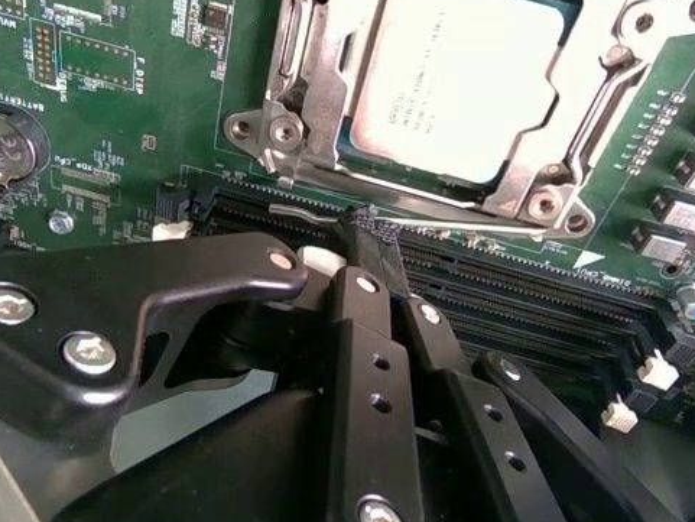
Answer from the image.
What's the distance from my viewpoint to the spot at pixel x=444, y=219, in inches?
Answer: 6.3
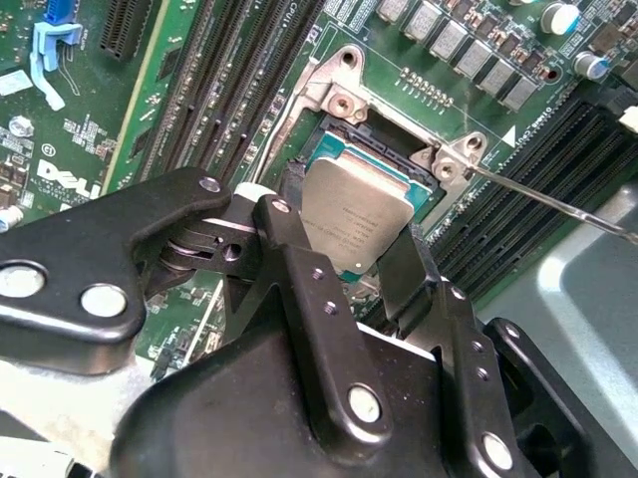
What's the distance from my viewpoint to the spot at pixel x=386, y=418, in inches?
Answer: 2.4
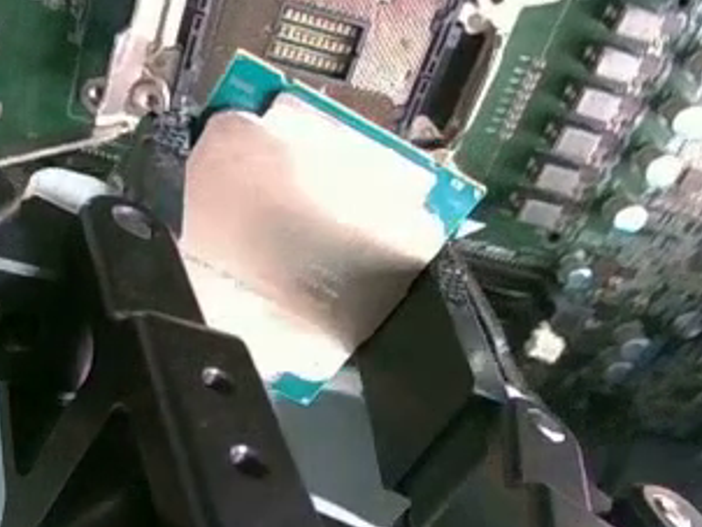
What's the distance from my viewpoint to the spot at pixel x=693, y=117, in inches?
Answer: 9.2
